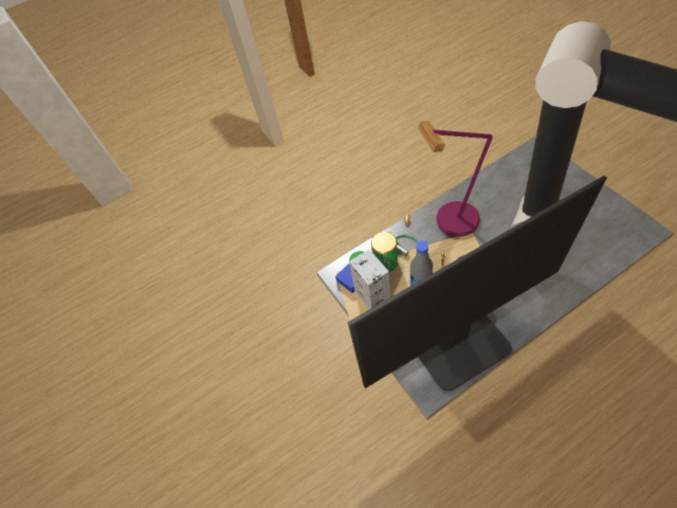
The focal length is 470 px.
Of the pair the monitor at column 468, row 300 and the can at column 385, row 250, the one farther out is the can.
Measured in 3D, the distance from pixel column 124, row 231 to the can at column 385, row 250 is 5.8 feet.
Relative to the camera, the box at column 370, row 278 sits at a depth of 3.9 feet.
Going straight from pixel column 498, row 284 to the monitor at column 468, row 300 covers 0.3 feet.
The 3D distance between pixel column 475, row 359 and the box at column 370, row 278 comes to 1.1 feet.
